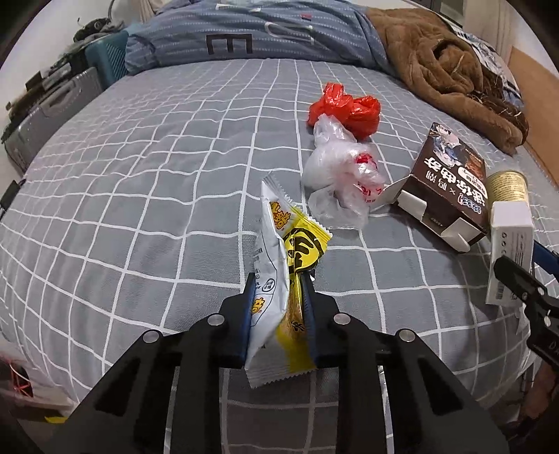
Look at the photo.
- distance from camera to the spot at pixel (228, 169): 19.3cm
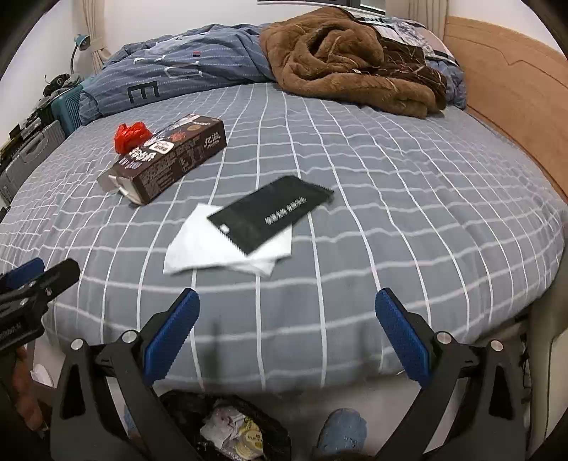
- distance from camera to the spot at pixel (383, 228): 19.9cm
